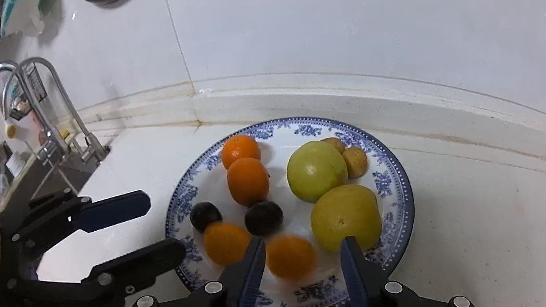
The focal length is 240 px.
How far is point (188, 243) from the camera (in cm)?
17.5
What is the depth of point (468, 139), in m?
0.233
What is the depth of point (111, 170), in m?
0.277
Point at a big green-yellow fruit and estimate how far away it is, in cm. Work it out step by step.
Position in the image: (345, 212)
Edges: (310, 218), (380, 217)
Apparent size = sqrt((380 - 310)^2 + (218 - 217)^2) = 70 px
True size ≈ 4.5 cm
Distance from the camera = focal length * true size / apparent size = 240 * 4.5 / 70 = 15.4 cm
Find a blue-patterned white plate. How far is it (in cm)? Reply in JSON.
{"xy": [319, 297], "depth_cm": 13.8}
